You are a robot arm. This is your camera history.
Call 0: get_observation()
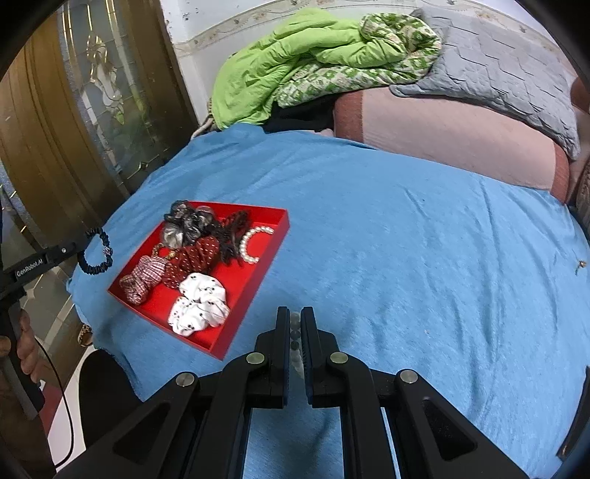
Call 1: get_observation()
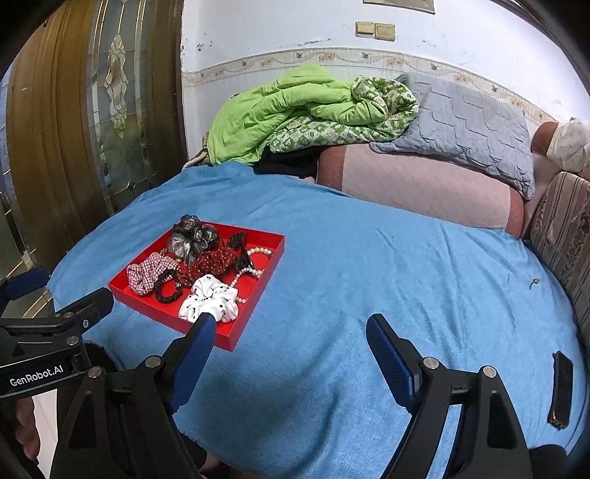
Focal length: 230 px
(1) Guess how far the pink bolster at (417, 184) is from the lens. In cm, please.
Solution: 61 centimetres
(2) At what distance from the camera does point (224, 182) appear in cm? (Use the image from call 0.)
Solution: 50 centimetres
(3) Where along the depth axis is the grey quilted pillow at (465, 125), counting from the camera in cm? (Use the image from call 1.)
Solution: 49 centimetres
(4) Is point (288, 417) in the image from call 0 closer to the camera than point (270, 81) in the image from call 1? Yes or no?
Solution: yes
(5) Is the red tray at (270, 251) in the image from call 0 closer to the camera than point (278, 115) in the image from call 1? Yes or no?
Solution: yes
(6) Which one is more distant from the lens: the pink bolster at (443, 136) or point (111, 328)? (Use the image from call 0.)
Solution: the pink bolster at (443, 136)
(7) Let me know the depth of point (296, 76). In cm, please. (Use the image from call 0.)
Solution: 56 centimetres
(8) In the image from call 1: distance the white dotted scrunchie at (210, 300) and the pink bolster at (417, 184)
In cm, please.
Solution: 66 centimetres
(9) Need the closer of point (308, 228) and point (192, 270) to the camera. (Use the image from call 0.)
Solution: point (192, 270)
